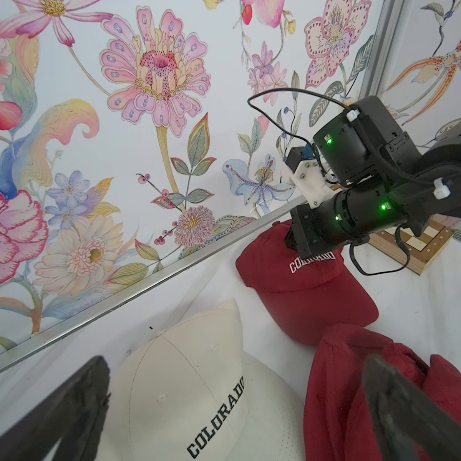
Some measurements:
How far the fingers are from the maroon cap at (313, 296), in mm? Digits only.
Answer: 317
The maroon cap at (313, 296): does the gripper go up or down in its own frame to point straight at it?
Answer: down
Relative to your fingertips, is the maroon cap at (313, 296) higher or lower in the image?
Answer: higher
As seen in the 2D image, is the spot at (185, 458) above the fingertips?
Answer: no
